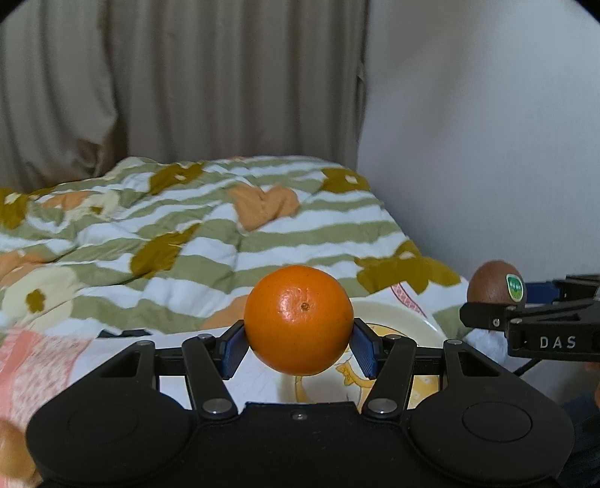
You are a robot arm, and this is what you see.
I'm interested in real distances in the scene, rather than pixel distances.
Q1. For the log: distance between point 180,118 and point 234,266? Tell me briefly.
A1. Looks like 87.0 cm.

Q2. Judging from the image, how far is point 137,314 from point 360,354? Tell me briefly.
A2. About 50.1 cm.

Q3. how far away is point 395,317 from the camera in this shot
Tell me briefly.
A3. 32.3 cm or so.

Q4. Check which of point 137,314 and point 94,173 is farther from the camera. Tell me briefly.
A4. Point 94,173 is farther.

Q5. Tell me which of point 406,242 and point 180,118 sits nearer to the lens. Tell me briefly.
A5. Point 406,242 sits closer.

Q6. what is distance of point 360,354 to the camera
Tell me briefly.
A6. Depth: 12.2 cm.

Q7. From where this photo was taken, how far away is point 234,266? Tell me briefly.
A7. Around 67.2 cm.

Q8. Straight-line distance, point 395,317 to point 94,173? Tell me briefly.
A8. Estimated: 135.4 cm.

